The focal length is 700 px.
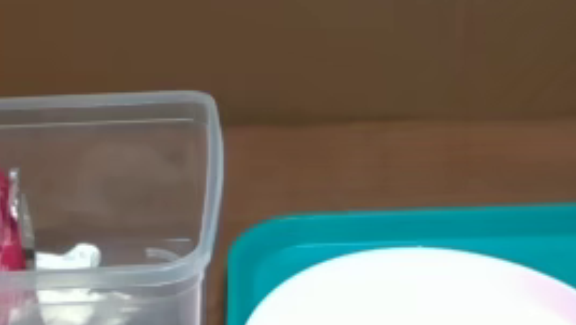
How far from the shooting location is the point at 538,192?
1.672 feet

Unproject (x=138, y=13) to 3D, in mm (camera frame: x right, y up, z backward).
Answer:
(-126, 123, -583)

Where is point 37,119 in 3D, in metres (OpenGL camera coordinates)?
(-0.148, 0.025, -0.401)

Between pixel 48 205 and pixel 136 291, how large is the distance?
0.669 ft

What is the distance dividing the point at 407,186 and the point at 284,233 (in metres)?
0.126

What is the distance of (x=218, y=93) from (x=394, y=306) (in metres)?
0.301

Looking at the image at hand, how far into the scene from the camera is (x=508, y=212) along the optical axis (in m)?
0.454

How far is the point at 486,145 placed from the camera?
0.580 meters

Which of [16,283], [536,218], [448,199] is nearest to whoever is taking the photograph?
[16,283]

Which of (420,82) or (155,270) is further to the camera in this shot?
(420,82)

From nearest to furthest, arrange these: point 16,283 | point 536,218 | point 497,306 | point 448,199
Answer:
point 16,283
point 497,306
point 536,218
point 448,199

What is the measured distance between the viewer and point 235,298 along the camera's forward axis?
1.235ft

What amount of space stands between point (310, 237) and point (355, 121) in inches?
8.37

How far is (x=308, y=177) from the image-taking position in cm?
53.1

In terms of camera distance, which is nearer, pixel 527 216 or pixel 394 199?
pixel 527 216

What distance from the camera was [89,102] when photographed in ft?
1.320

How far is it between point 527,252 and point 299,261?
0.138 meters

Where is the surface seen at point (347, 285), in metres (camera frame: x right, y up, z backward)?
(0.031, -0.066, -0.375)

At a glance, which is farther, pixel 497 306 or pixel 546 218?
pixel 546 218

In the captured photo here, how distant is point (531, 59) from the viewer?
612mm

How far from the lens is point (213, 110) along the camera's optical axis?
1.262ft

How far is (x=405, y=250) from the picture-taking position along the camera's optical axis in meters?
0.394

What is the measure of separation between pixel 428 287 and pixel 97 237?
20.8 cm
